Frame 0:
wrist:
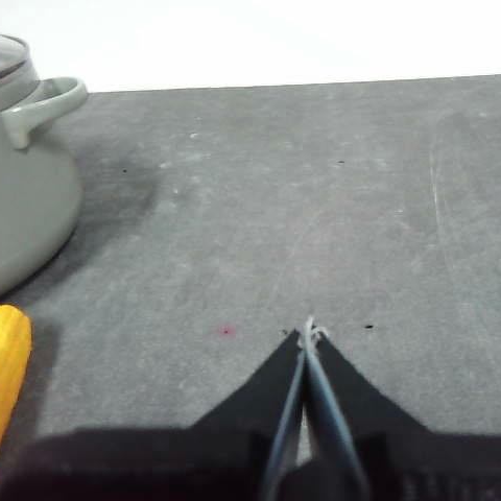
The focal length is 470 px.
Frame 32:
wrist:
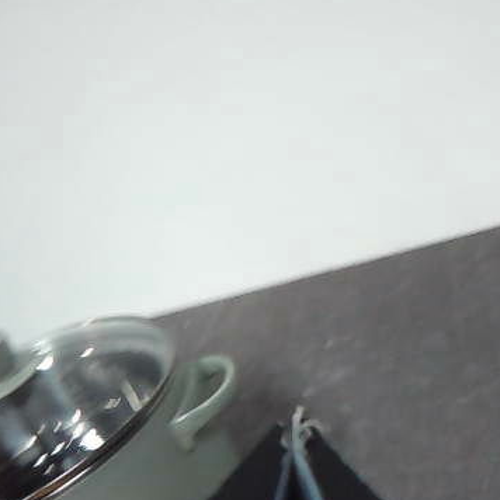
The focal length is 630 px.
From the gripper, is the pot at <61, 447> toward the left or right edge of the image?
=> Left
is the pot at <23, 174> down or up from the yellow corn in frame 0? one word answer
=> Up
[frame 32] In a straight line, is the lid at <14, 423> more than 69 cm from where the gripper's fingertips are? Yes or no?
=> No
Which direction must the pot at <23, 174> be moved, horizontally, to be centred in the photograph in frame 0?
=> Right
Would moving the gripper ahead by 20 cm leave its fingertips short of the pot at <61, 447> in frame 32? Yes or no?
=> Yes
